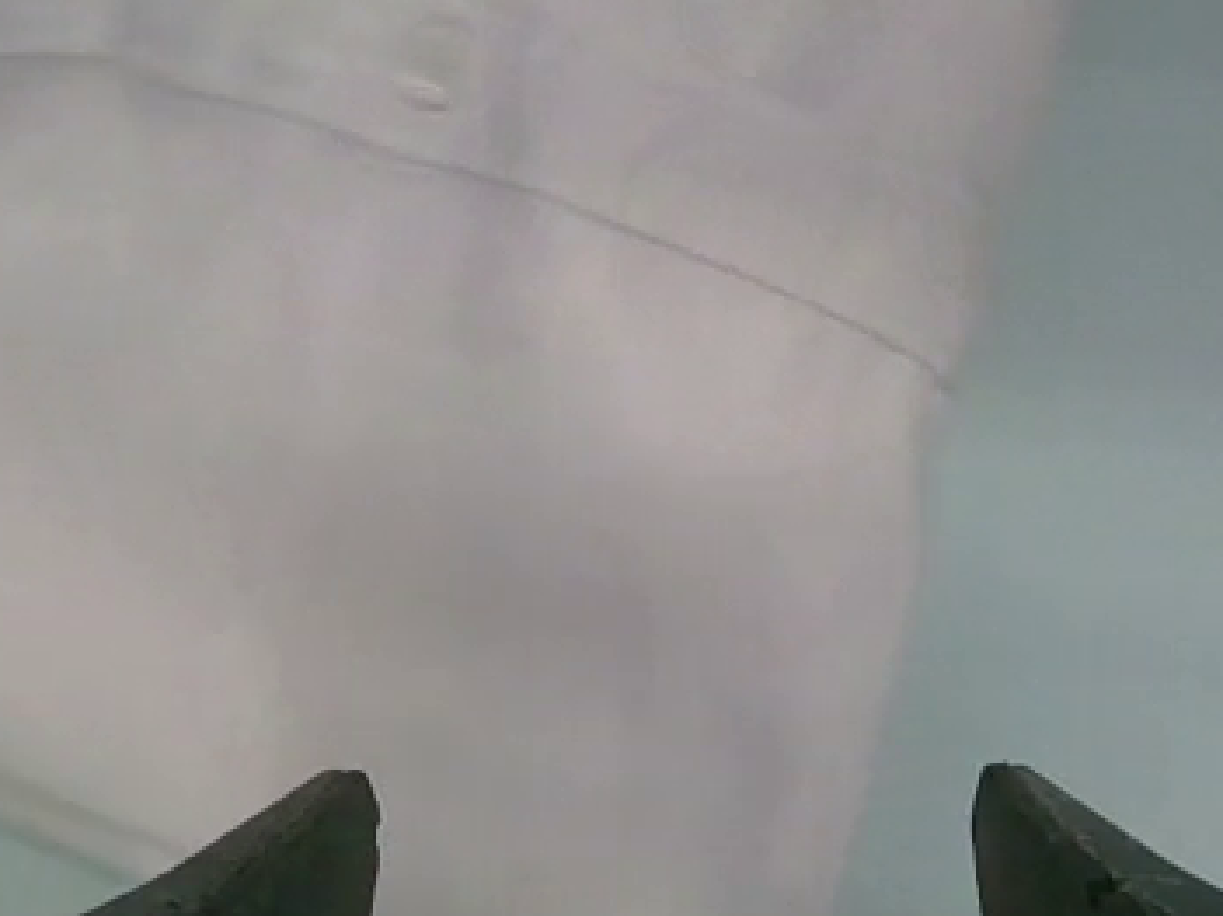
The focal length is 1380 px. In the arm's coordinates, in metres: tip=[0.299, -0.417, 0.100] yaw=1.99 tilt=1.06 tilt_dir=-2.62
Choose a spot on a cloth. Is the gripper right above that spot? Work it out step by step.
Cloth: pixel (350, 301)
Spot straight below the gripper: (737, 799)
Error right in the picture ≈ -0.070 m
Error up in the picture ≈ 0.091 m
Picture right, in the arm's axes = (cos(yaw), sin(yaw)) = (cos(1.99), sin(1.99)) = (-0.407, 0.913)
Picture up, in the arm's axes = (-sin(yaw), cos(yaw)) = (-0.913, -0.407)
Move = error right × picture right + error up × picture up = -0.070 × (-0.407, 0.913) + 0.091 × (-0.913, -0.407) = (-0.055, -0.101) m
Target = tip + move = (0.299, -0.417) + (-0.055, -0.101) = (0.244, -0.518) m
Distance to move = √((-0.055)² + (-0.101)²) = 0.115 m
Lined up (within 0.02 m)? 0.115 ≥ 0.02, so no
